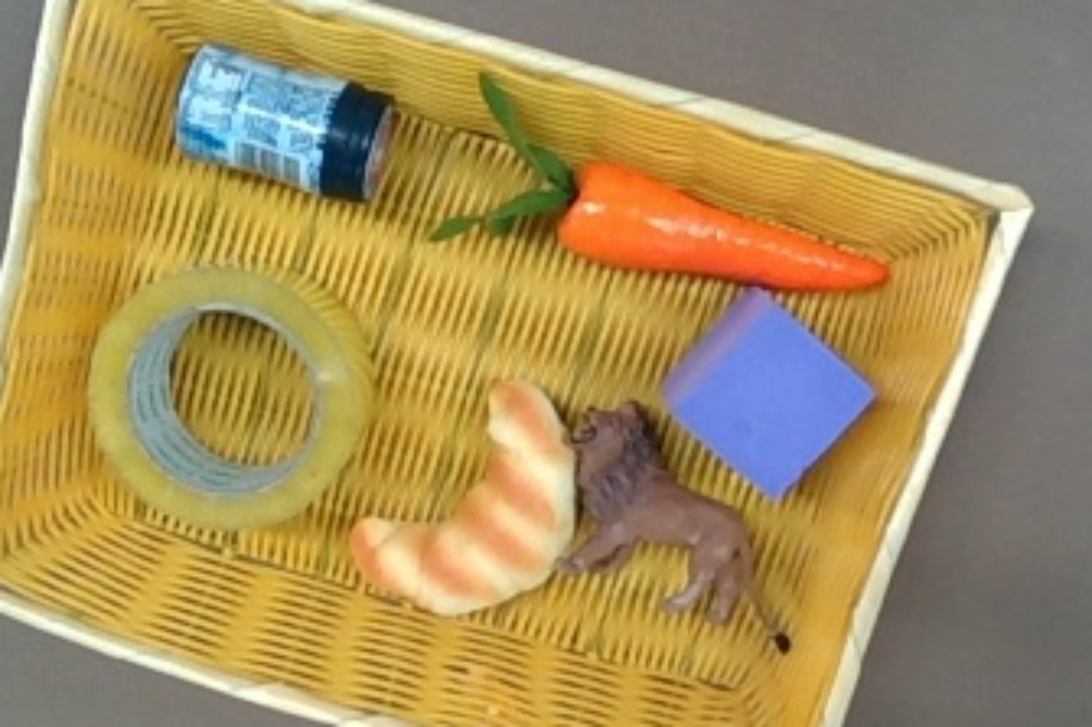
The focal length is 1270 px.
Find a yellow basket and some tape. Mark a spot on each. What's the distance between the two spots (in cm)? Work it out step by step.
Yellow basket: pixel (585, 686), depth ≈ 58.6 cm
Tape: pixel (171, 471), depth ≈ 54.0 cm
Gap across the image ≈ 20.3 cm
Depth gap = 58.6 − 54.0 = 4.6 cm
Straight-line distance = √(gap across the image² + depth gap²) = √(20.3² + 4.6²) = 20.8 cm
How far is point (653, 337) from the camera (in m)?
0.573
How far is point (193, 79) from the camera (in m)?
0.499
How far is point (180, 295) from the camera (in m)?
0.523
